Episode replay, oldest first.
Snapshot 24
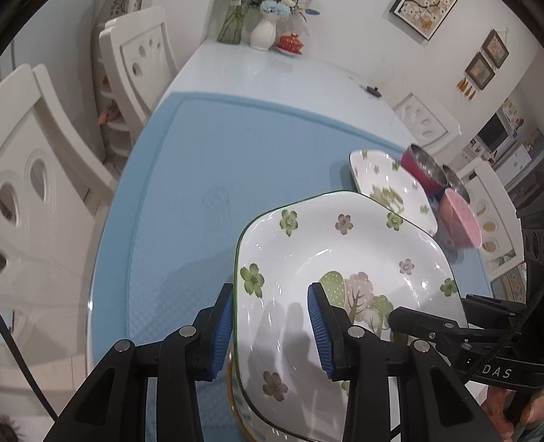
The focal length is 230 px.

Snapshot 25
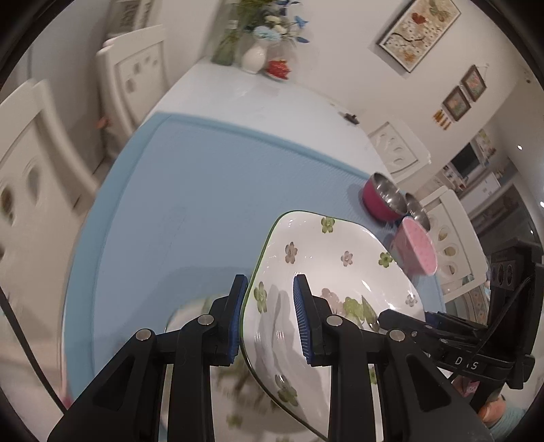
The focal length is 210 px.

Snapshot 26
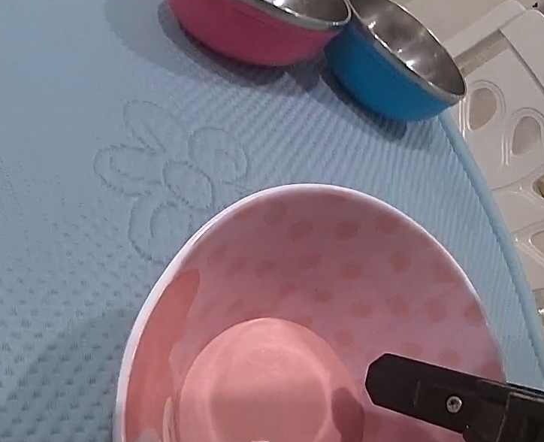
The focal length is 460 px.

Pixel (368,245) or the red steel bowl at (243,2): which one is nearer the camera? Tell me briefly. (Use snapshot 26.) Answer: Pixel (368,245) sits closer.
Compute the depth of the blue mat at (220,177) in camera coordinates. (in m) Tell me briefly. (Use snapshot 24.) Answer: The camera is 0.258 m from the blue mat at (220,177).
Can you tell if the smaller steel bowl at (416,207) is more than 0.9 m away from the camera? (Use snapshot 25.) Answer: no
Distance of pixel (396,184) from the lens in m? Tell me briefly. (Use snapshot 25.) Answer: Approximately 0.711 m.
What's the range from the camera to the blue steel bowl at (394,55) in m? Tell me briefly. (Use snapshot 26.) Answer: Depth: 0.285 m.
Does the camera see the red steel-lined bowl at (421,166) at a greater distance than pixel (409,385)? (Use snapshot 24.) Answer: yes
